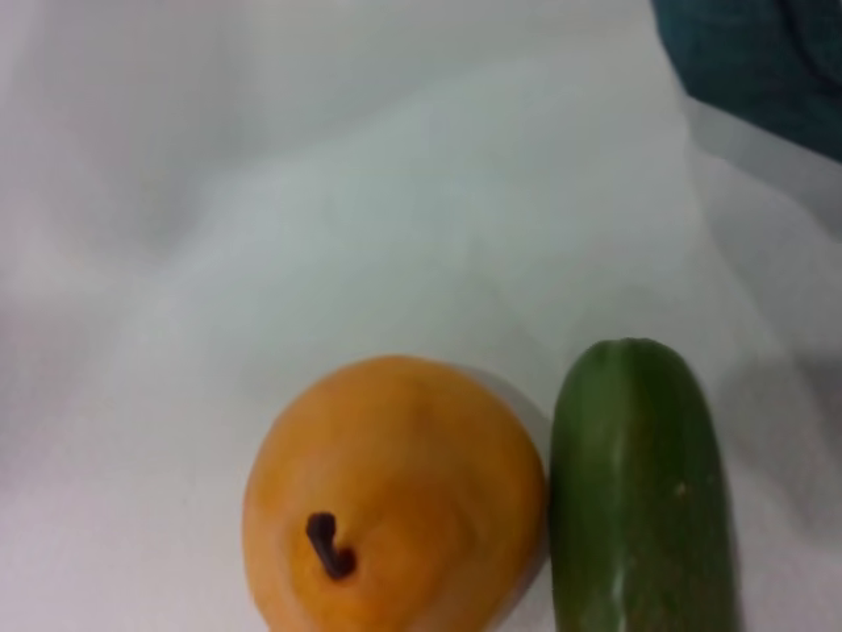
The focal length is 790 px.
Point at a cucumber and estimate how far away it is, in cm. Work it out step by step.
Pixel: (638, 499)
Opposite edges: (550, 493), (724, 483)
Span in the image = √((724 − 550)² + (493 − 483)²) = 174 px
Real span ≈ 4.1 cm
Distance from the camera = focal length × real span / span in the image = 790 × 4.1 / 174 = 18.6 cm
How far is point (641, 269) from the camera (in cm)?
23.0
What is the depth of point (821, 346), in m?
0.223
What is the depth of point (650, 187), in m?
0.236
